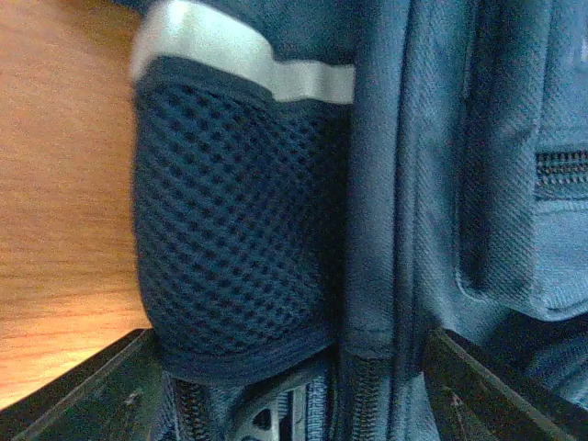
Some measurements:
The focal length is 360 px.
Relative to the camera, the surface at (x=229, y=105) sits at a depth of 0.078 m.
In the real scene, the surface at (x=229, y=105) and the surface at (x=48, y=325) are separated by 0.090 m, point to point.
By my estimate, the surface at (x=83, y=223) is 0.115 m from the camera.
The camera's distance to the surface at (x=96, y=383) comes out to 0.063 m.
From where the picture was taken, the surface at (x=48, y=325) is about 0.110 m away.
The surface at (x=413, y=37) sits 0.082 m from the camera.
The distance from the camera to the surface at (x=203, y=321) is 0.081 m.
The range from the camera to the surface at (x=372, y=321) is 0.084 m.
